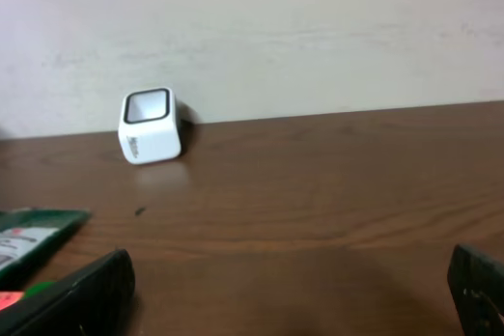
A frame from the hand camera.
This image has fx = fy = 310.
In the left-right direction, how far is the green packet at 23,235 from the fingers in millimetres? Approximately 289 mm to the left.
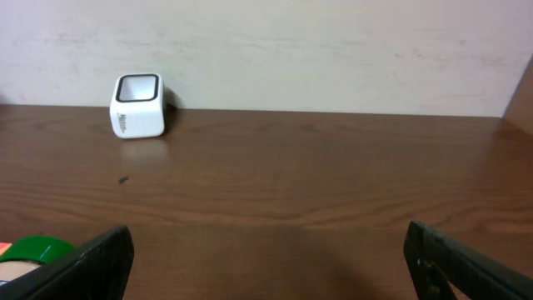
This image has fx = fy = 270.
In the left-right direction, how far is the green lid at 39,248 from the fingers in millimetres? Approximately 176 mm to the left.
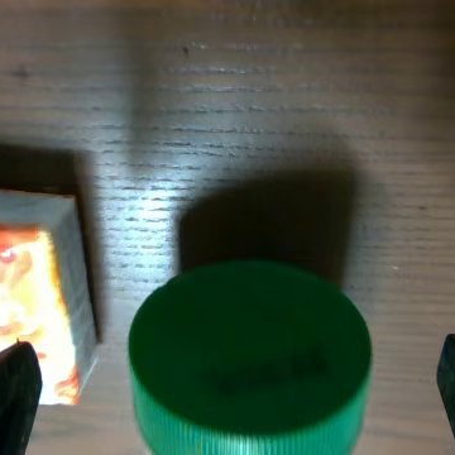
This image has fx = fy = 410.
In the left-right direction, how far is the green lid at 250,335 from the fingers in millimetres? Approximately 5 mm to the right.
